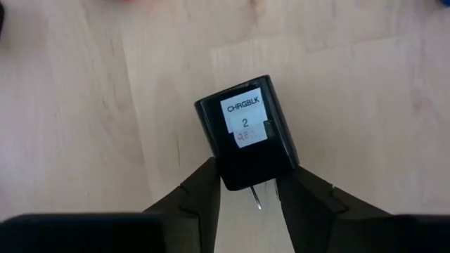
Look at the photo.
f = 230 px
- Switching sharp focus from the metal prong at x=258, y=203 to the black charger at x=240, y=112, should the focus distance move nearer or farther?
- Nearer
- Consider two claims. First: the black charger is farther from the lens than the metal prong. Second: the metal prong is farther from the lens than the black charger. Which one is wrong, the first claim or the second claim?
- The first claim
